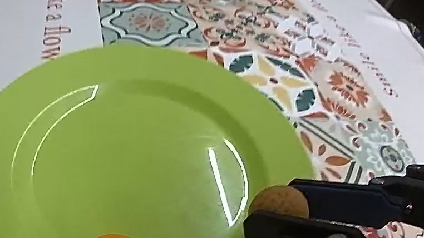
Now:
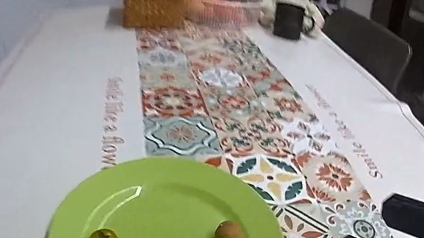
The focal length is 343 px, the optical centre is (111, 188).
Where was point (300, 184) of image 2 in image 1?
[311, 92]
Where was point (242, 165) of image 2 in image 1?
[235, 63]
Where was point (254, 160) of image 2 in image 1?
[249, 58]
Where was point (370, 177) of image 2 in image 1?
[386, 94]
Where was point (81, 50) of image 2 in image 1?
out of view
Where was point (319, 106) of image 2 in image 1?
[314, 7]
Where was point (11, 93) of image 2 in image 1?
out of view
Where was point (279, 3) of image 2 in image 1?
out of view
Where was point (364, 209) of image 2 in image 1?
[387, 132]
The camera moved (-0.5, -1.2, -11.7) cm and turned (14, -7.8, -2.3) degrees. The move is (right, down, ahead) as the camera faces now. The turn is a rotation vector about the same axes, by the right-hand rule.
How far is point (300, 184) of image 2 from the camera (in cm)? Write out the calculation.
In image 1: (311, 92)
Lens distortion: too large to triangulate
Estimated depth ~ 37.3 cm
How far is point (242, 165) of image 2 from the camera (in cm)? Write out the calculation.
In image 1: (235, 63)
Lens distortion: too large to triangulate
Estimated depth ~ 40.3 cm
